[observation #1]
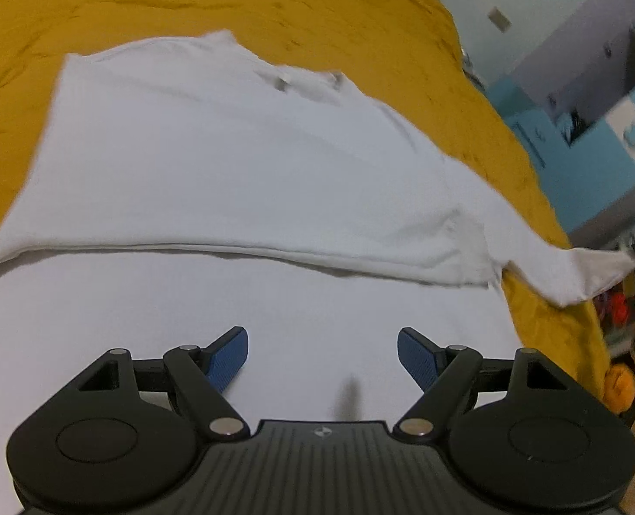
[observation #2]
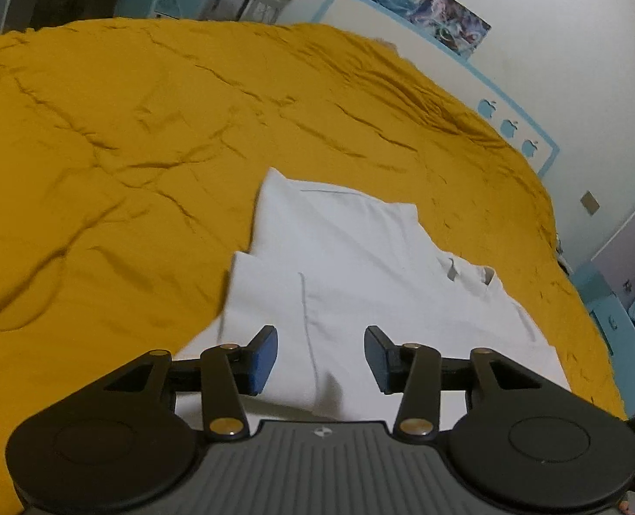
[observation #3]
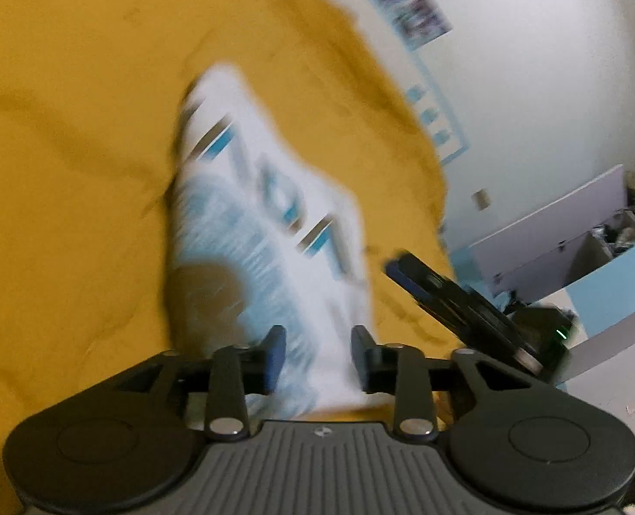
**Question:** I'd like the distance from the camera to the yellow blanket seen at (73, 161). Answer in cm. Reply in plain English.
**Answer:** Along the camera's viewing axis, the yellow blanket seen at (73, 161) is 16.3 cm out.

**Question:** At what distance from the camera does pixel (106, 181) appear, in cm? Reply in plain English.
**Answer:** Pixel (106, 181) is at a depth of 18.4 cm.

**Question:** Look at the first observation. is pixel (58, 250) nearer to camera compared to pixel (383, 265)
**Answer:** Yes

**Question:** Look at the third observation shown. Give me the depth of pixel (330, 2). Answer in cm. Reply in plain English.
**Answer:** From the lens, pixel (330, 2) is about 134.3 cm away.

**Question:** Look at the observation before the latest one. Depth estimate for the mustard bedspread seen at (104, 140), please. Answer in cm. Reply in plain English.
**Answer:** The mustard bedspread seen at (104, 140) sits 24.1 cm from the camera.

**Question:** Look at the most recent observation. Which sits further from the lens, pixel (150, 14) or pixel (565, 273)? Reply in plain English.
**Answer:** Of pixel (565, 273) and pixel (150, 14), the camera is farther from pixel (565, 273).

